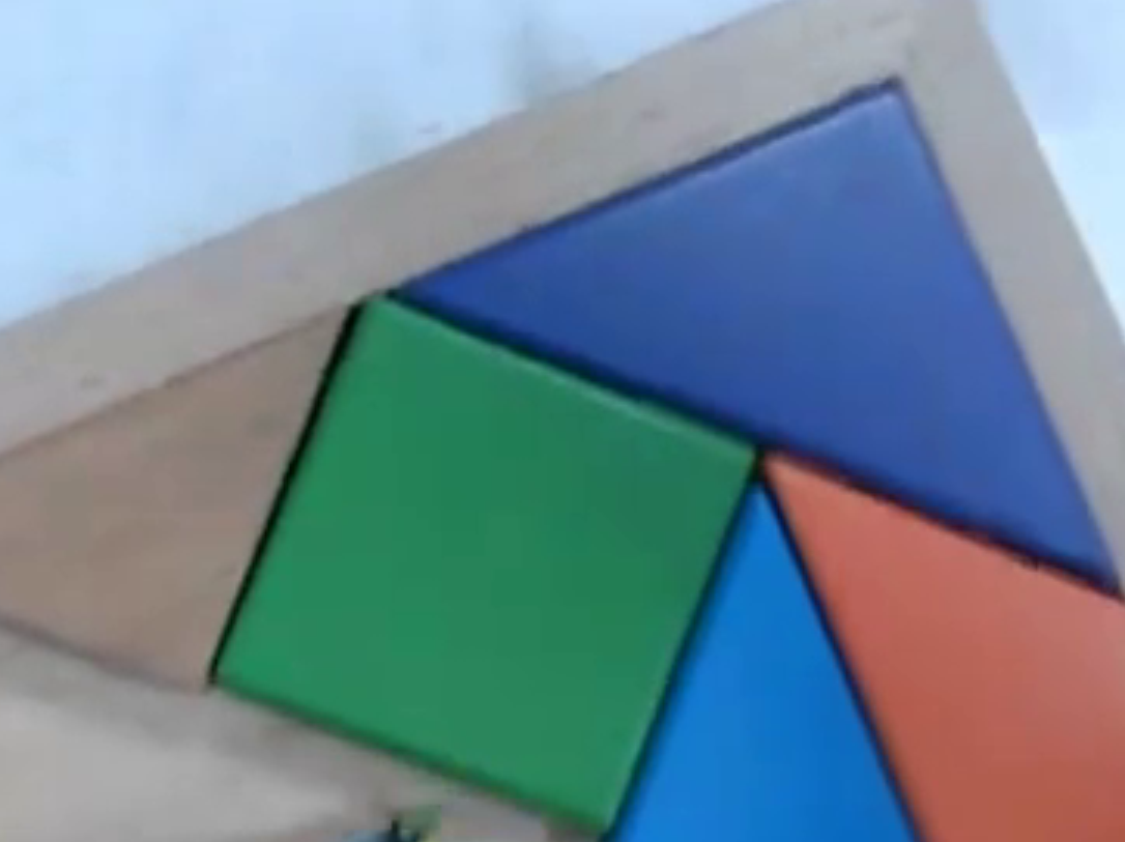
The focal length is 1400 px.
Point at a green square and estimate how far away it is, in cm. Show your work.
Position in the image: (492, 573)
Endpoints: (288, 485), (684, 641)
Size in pixels = √((684 − 288)² + (641 − 485)²) = 426 px
Actual size ≈ 3.6 cm
Depth = focal length × actual size ÷ size in pixels = 1400 × 3.6 ÷ 426 = 11.8 cm
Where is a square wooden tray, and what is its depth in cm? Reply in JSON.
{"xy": [278, 287], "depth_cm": 12.1}
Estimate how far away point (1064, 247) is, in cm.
12.6
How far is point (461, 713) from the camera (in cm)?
11.9
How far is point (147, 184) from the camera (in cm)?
12.7
